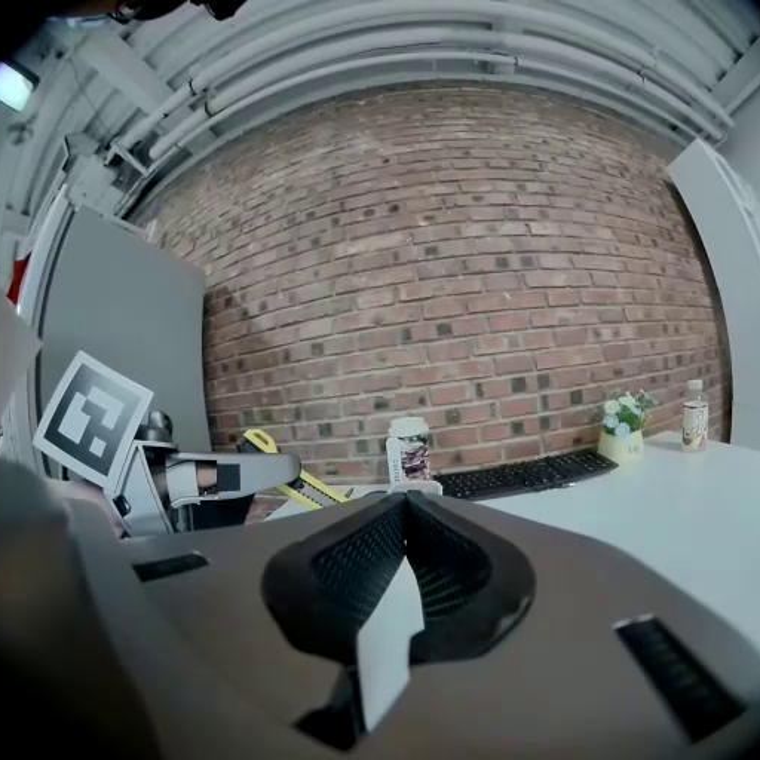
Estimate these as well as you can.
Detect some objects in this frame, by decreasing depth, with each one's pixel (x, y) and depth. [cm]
- white bottle: [407, 443]; 44.7 cm
- black keyboard: [555, 471]; 44.4 cm
- yellow utility knife: [308, 490]; 18.6 cm

